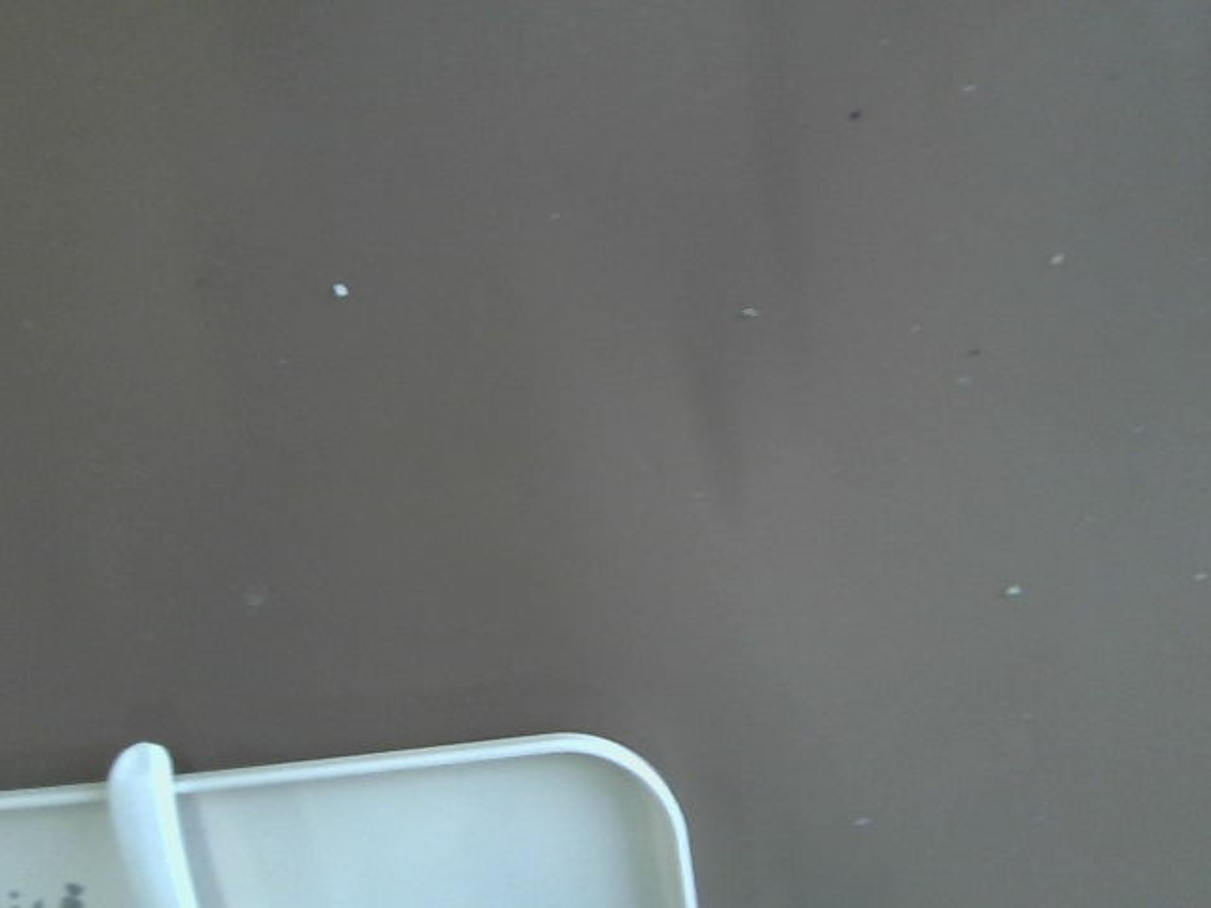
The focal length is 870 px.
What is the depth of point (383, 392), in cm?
25.0
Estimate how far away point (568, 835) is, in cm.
27.0
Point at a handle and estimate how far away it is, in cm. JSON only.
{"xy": [144, 821], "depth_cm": 26.6}
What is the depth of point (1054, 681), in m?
0.263
